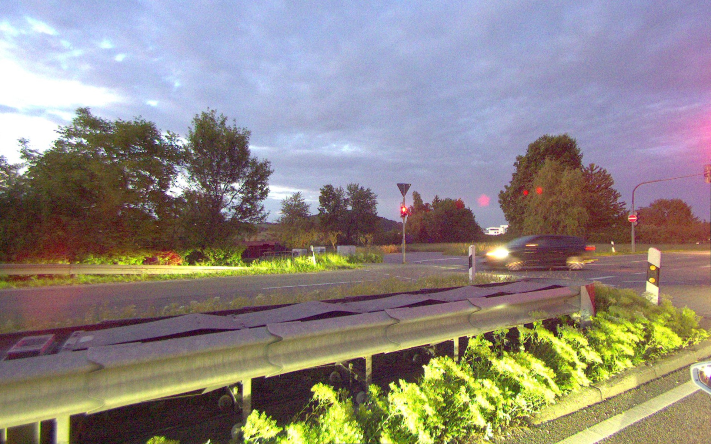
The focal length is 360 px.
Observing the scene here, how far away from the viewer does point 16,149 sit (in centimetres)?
1556

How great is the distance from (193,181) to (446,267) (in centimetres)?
1182

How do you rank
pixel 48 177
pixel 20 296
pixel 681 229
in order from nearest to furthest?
pixel 20 296
pixel 48 177
pixel 681 229

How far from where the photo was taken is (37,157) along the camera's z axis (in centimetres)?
1511

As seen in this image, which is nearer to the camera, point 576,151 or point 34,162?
point 34,162

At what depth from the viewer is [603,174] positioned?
37.4 metres

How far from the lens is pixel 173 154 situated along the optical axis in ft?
50.5

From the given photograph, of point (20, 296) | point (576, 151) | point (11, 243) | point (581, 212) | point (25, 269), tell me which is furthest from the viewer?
point (576, 151)

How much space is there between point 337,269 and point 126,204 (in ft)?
32.1

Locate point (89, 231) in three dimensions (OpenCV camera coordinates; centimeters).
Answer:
(-1115, 26, 1512)

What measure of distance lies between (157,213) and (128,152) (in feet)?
8.67

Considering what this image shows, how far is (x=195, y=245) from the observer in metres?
16.8

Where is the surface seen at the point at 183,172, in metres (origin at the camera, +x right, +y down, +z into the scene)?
(-8.12, -2.31, 16.98)

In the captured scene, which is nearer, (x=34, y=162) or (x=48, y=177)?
(x=34, y=162)

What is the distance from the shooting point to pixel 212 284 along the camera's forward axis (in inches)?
448

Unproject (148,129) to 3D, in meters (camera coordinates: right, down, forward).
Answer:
(-7.99, -3.48, 13.89)

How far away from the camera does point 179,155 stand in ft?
51.3

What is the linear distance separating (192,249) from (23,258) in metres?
5.69

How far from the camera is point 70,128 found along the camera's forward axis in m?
15.4

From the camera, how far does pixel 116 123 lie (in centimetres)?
1495

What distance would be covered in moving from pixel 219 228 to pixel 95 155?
567cm

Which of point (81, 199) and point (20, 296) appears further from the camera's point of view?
point (81, 199)

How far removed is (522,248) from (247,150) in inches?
543
